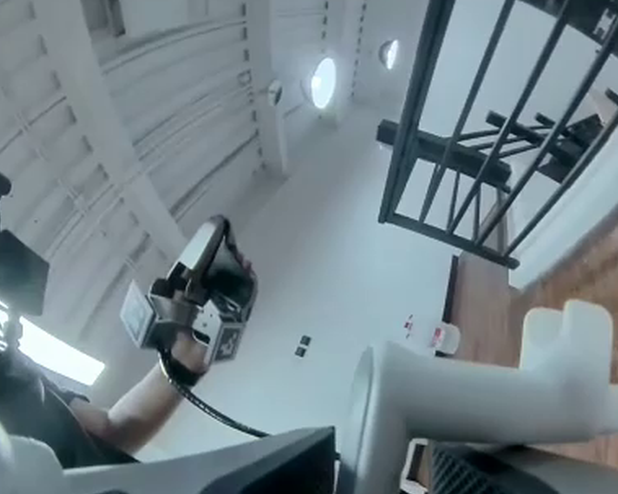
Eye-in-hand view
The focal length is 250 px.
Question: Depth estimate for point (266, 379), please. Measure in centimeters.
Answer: about 207.0 centimeters

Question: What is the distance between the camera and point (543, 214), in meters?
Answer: about 0.811 meters

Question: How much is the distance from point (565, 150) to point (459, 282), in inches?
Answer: about 91.5 inches

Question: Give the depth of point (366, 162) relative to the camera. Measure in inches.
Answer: about 151.4 inches

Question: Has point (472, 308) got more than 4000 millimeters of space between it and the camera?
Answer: no

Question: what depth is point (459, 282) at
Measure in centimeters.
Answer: about 239.1 centimeters

